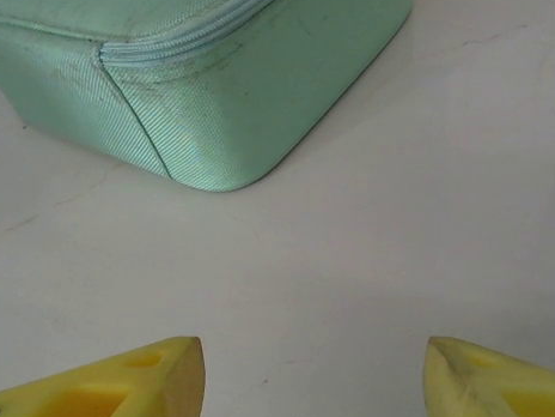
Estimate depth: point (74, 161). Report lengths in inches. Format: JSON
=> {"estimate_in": 12.0}
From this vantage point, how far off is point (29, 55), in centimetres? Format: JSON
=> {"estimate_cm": 25.1}
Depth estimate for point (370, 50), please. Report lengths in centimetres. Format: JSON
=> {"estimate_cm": 28.7}
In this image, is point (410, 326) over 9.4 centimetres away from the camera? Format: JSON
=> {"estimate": true}
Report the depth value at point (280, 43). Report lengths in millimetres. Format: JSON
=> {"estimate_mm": 221}
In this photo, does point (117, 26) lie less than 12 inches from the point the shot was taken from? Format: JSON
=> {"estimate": true}
